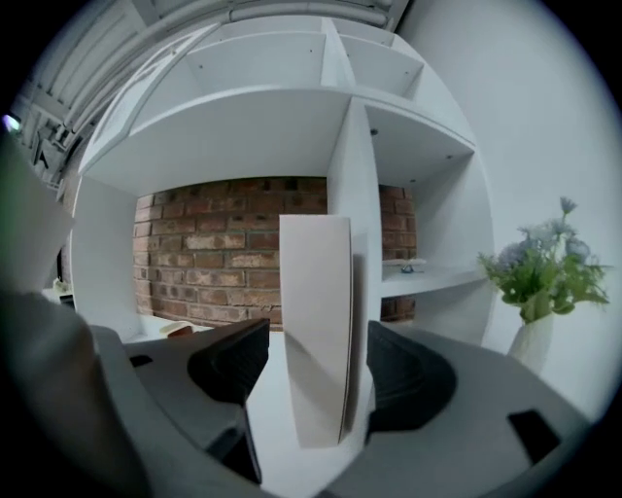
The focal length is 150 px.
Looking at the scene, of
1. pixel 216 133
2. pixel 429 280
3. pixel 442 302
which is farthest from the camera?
pixel 442 302

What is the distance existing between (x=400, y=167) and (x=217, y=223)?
0.53 m

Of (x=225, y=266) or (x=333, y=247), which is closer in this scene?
(x=333, y=247)

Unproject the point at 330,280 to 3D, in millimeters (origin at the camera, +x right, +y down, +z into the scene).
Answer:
(13, 24, 116)

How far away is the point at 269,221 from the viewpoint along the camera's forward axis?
424mm

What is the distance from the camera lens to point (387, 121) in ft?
0.54

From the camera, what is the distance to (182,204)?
1.310 ft

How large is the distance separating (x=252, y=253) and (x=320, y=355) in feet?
1.21

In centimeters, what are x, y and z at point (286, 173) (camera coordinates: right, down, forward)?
(-7.4, -20.2, 35.5)

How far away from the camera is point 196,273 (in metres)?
0.40

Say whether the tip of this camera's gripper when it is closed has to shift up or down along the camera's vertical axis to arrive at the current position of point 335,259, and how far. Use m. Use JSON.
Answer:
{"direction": "up", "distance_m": 0.046}

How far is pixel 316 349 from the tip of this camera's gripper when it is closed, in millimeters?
37

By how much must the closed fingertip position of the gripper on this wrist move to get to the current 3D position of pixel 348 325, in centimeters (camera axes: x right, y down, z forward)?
(3.6, 1.1, 1.1)

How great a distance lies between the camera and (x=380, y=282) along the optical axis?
13.8 cm

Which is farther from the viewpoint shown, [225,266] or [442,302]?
[225,266]

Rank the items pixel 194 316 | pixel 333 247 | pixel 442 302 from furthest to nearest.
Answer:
pixel 194 316
pixel 442 302
pixel 333 247

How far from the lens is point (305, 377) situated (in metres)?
0.12

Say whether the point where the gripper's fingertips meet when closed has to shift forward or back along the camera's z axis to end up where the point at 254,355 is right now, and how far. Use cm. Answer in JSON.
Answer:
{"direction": "back", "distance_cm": 3.9}

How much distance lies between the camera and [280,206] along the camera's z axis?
0.43m

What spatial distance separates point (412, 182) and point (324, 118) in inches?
11.79

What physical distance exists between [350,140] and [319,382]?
29.1cm

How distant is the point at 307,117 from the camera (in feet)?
0.60

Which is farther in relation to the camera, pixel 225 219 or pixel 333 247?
pixel 225 219

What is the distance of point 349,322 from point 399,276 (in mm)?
97

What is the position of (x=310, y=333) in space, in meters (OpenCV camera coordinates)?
(-0.004, 0.070, 0.115)

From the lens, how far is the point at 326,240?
0.12 meters

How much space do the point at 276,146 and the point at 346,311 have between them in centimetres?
30.5
